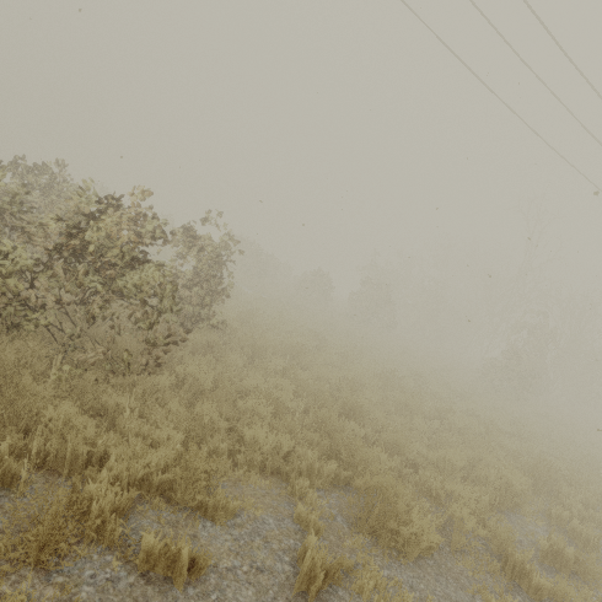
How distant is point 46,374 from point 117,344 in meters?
1.02

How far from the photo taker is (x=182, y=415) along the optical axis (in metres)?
5.44

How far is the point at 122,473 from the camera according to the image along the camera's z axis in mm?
3871

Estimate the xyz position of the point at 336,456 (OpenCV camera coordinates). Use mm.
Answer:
(573, 2502, 6403)

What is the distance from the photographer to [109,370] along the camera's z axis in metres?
6.30

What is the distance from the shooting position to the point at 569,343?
24113 mm

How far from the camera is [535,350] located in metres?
23.1

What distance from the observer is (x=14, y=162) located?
9.71 metres

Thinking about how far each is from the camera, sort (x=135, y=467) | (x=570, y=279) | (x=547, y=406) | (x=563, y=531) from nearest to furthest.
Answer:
(x=135, y=467)
(x=563, y=531)
(x=547, y=406)
(x=570, y=279)

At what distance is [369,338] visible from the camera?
70.6 ft

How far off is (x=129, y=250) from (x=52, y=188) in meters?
6.33

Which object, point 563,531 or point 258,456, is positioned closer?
point 258,456

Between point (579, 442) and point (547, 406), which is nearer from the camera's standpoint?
point (579, 442)

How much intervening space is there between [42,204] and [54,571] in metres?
9.11

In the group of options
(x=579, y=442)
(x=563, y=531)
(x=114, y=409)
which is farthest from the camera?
(x=579, y=442)

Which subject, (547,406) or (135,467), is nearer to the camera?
(135,467)

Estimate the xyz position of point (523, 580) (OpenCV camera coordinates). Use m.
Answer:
(2.83, 3.54, 5.02)

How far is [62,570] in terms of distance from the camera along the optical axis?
3.06 meters

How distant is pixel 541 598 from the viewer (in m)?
4.83

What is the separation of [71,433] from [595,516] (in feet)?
32.0
